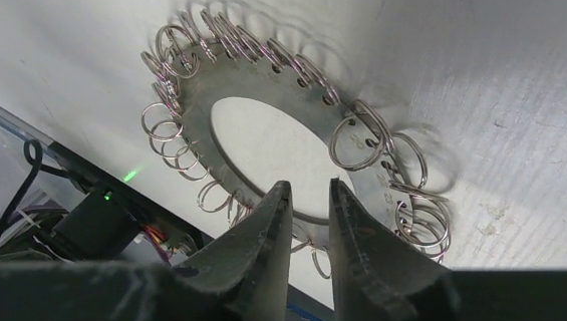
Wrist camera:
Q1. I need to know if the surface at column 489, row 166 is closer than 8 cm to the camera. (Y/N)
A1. N

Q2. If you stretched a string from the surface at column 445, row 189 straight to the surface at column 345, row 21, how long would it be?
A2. The 3D distance between the surface at column 445, row 189 and the surface at column 345, row 21 comes to 7.6 cm.

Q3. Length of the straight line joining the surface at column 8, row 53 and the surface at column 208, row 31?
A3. The surface at column 8, row 53 and the surface at column 208, row 31 are 25.0 cm apart.

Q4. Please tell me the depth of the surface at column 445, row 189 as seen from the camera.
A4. The range from the camera to the surface at column 445, row 189 is 16.4 cm.

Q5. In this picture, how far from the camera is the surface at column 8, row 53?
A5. The surface at column 8, row 53 has a depth from the camera of 34.5 cm.

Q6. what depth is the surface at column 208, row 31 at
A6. The surface at column 208, row 31 lies at roughly 17.8 cm from the camera.

